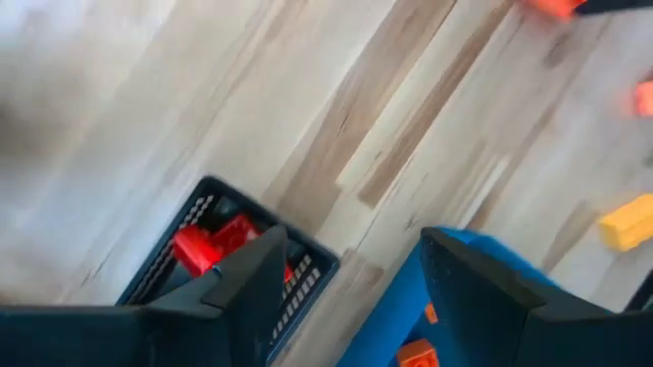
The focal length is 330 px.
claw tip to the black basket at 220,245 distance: 17.3 cm
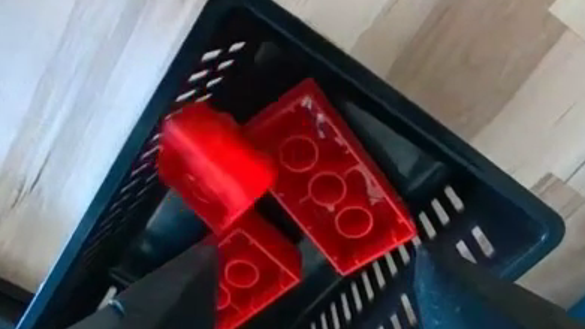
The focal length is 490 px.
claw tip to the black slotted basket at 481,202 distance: 7.5 cm
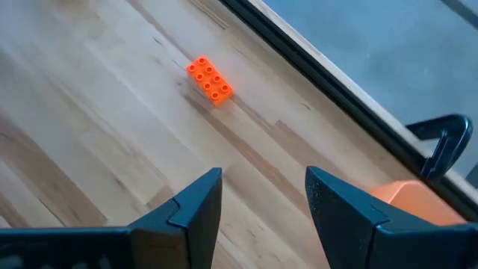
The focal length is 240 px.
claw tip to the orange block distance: 23.4 cm
